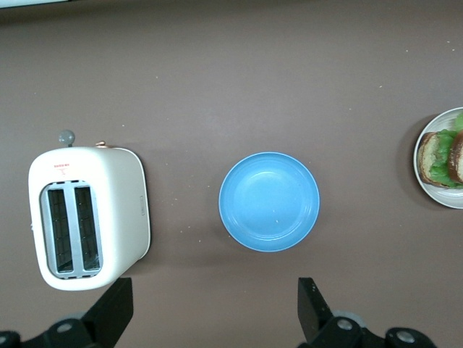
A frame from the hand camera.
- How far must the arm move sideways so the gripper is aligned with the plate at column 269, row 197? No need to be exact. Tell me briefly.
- Just about 8 cm to the right.
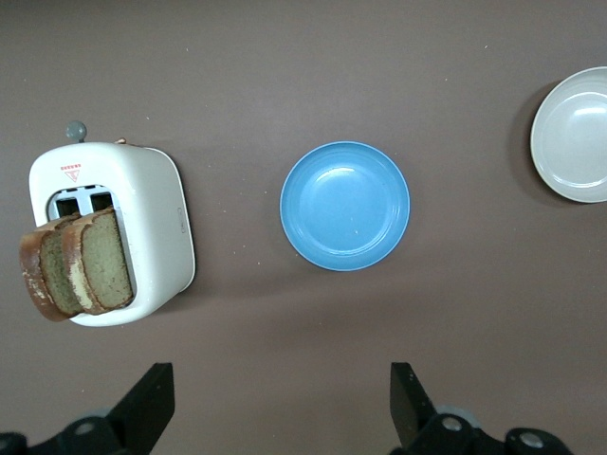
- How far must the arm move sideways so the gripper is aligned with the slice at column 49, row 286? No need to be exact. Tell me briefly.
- Just about 25 cm to the left.
